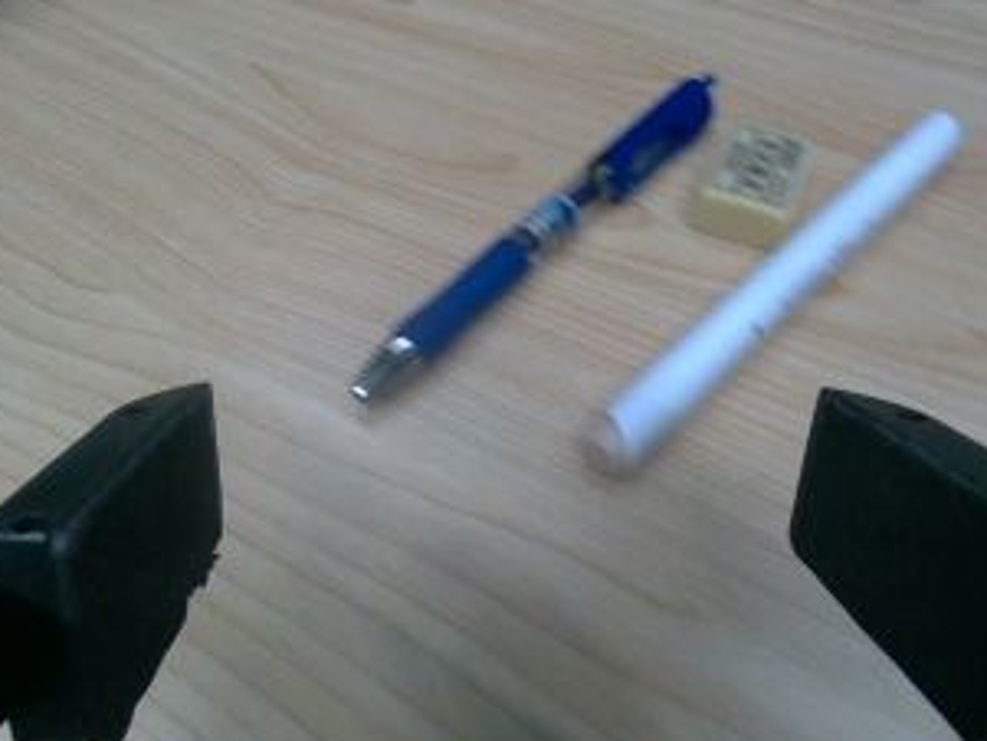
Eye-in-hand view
closer: the white pen seen at column 664, row 395 or the blue pen seen at column 670, row 126	white pen
the small eraser est. width (centimeters)	2.4
